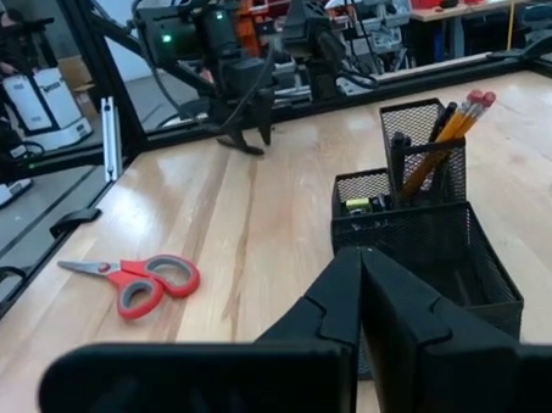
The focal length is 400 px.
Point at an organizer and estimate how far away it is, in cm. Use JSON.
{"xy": [410, 118], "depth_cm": 35.5}
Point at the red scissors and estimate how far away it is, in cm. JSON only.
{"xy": [134, 277], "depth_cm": 35.8}
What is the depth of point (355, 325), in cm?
6.4
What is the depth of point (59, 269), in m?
0.412
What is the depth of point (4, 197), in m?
2.707
